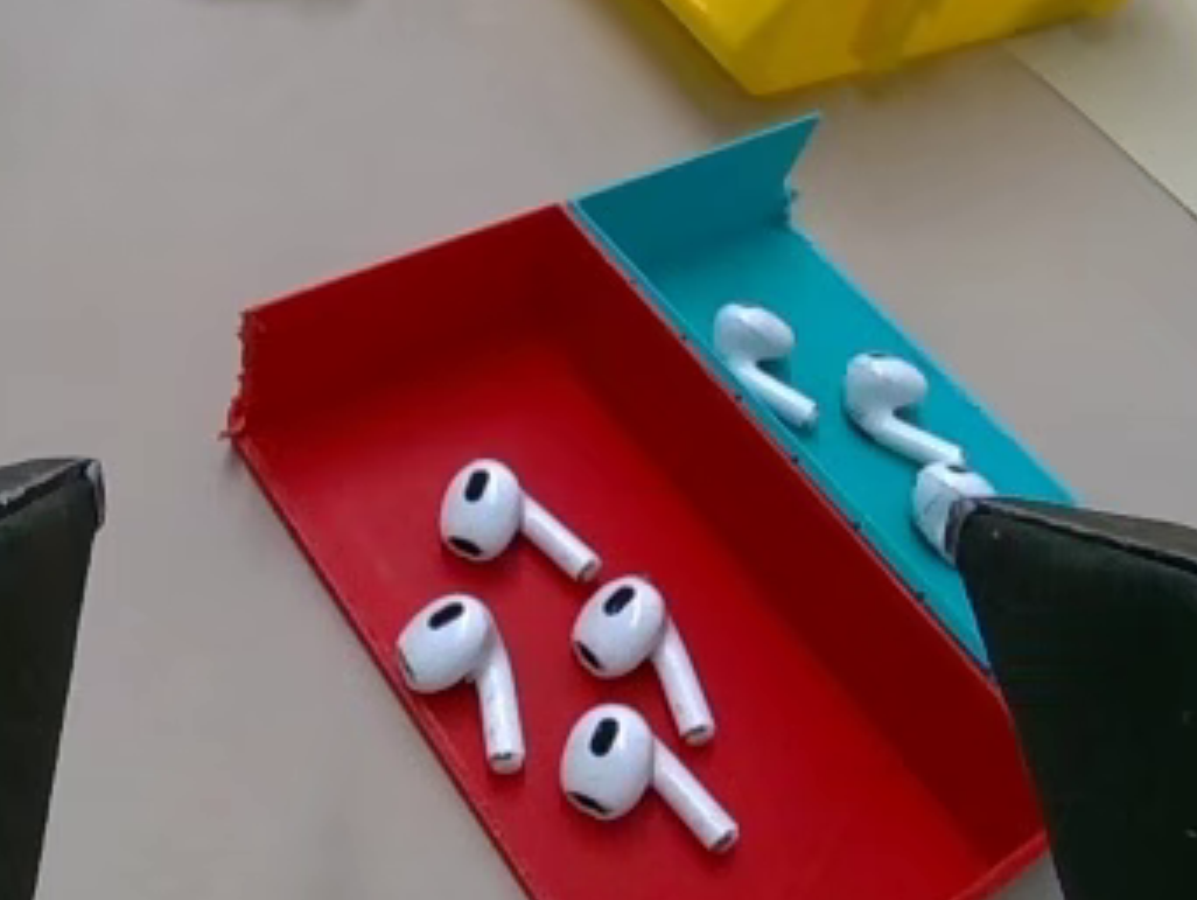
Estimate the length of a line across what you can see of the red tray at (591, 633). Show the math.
Real size: about 7.7 cm
Endpoints: (430, 740), (812, 487)
Size in the image = sqrt((812 - 430)^2 + (740 - 487)^2) = 458 px
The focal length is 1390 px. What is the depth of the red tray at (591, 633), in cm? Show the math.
Depth = focal length * real size / size in the image = 1390 * 7.7 / 458 = 23.4 cm
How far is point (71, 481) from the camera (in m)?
0.099
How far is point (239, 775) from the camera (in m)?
0.214
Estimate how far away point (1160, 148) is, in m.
0.347
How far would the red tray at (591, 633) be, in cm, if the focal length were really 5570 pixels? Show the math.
Depth = focal length * real size / size in the image = 5570 * 7.7 / 458 = 93.6 cm
